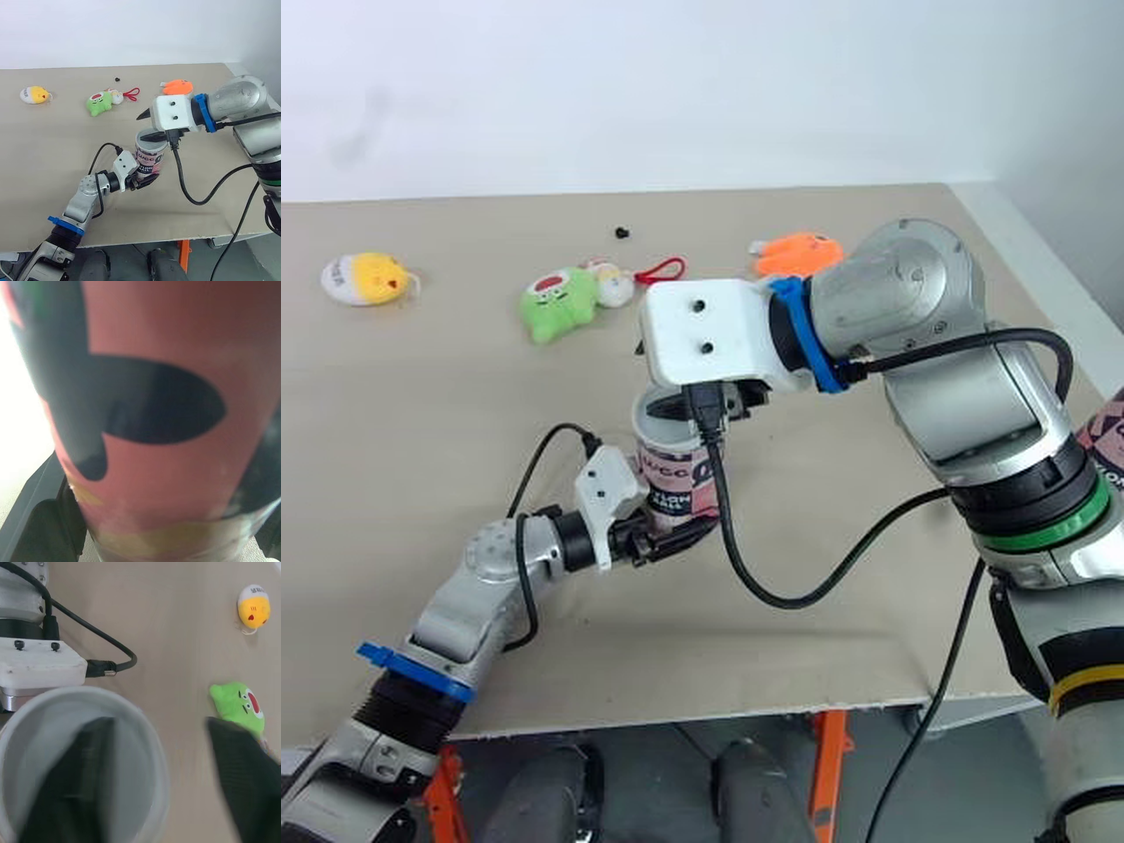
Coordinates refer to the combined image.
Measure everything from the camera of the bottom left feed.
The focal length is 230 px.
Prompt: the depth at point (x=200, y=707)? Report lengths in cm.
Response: About 36.3 cm.

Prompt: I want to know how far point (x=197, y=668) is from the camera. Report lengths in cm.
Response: The camera is 37.7 cm from point (x=197, y=668).

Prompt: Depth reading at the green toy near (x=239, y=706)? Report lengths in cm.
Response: It's about 35.7 cm away.

